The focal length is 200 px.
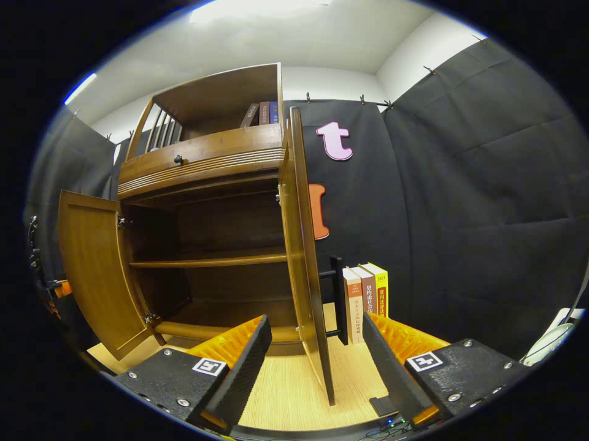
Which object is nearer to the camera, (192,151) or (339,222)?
(192,151)

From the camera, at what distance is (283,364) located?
420 mm

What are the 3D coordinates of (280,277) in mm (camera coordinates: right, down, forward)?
(-67, 297, 857)

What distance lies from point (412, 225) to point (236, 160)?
3.288 ft

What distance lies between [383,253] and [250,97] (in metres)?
1.179

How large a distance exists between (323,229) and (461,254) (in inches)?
28.66

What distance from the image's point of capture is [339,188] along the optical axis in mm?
1052

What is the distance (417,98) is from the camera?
2.508 ft

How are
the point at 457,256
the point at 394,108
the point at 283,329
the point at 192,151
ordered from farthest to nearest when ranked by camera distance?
1. the point at 394,108
2. the point at 457,256
3. the point at 283,329
4. the point at 192,151

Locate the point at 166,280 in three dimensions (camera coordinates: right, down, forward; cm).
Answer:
(-59.7, 30.5, 71.8)

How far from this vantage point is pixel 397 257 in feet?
3.223

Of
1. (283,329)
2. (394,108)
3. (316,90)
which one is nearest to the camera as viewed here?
(283,329)

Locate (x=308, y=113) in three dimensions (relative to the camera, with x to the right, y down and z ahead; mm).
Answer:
(73, -804, 1103)

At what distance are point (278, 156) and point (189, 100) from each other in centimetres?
72.0

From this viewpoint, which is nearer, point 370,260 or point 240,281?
point 240,281

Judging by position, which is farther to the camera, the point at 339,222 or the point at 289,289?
the point at 339,222

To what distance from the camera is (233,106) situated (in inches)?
32.52

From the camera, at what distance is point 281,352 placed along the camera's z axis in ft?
1.602

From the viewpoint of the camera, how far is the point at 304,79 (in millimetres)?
1202

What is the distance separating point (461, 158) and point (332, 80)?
1.271 m

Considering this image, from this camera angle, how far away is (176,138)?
884 mm

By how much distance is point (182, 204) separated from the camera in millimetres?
852

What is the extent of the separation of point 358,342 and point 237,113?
4.294 ft
